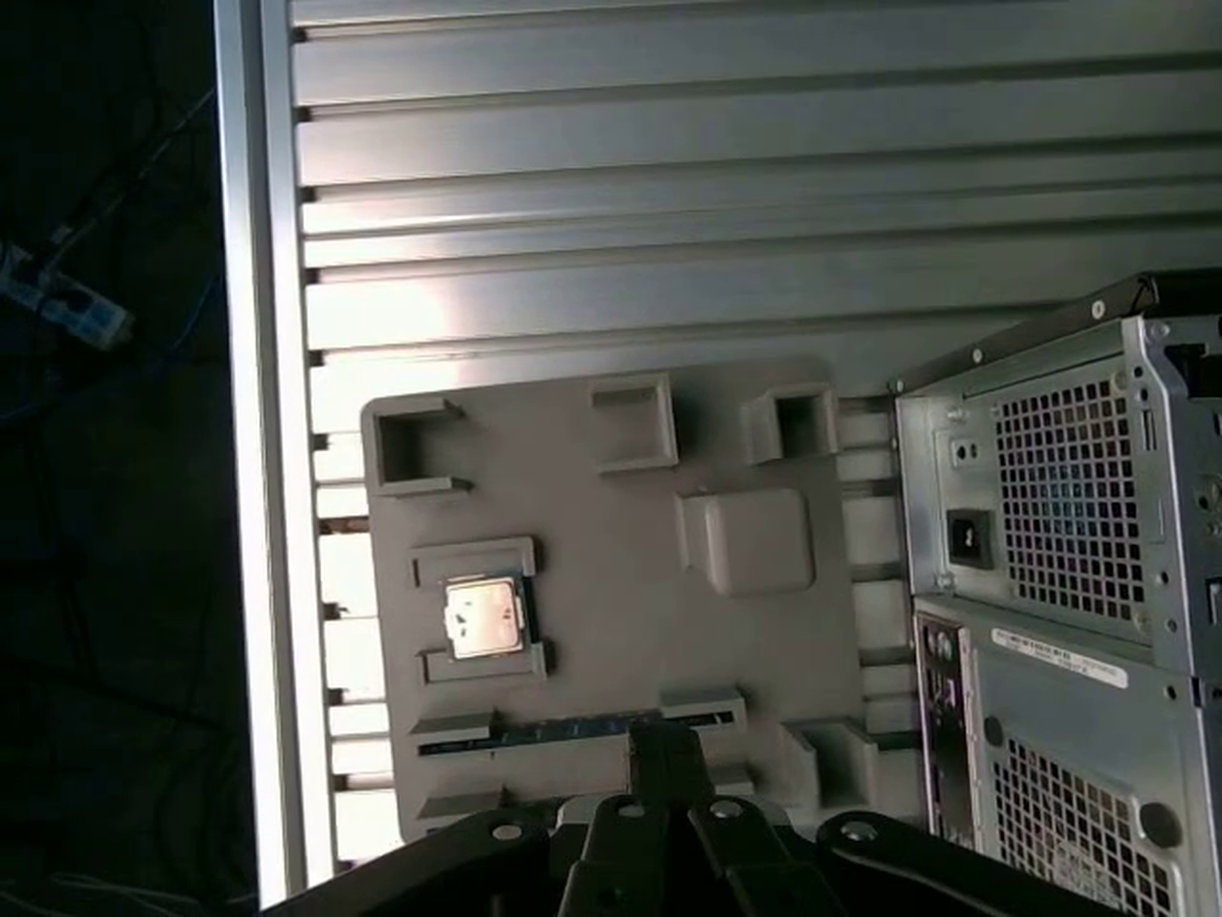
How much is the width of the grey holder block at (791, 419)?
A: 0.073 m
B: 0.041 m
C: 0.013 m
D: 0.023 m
B
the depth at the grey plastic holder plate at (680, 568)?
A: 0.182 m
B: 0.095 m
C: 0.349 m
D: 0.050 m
C
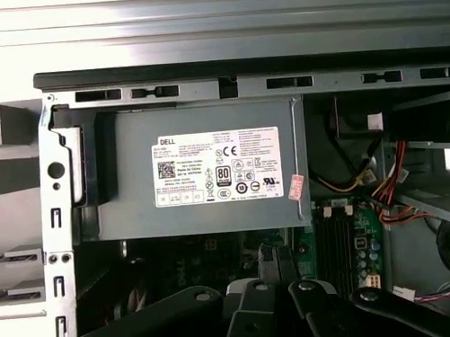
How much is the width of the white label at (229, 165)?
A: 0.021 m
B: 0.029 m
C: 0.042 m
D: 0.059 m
C
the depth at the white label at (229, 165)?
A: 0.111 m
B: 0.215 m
B
